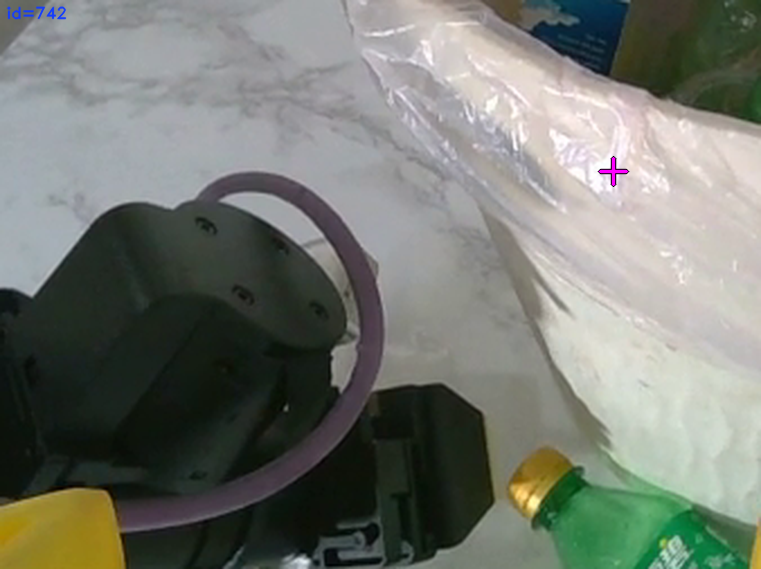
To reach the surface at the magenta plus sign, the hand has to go right.
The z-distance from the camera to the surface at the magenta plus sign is six inches.
